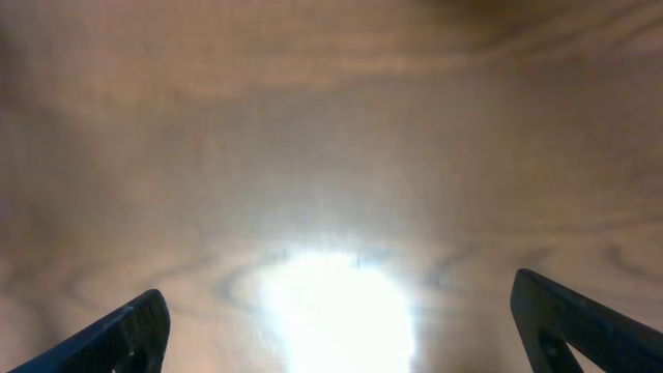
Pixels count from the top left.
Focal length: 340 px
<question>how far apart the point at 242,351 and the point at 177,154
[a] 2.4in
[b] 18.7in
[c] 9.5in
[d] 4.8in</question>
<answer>c</answer>
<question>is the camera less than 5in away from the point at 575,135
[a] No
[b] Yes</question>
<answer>a</answer>
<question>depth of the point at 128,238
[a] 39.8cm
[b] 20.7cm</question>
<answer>a</answer>
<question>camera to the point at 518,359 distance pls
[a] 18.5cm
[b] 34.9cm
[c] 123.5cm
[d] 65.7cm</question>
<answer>b</answer>
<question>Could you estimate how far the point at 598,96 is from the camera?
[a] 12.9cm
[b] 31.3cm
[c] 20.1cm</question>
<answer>b</answer>
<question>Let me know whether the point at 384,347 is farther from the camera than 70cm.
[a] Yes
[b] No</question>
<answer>b</answer>
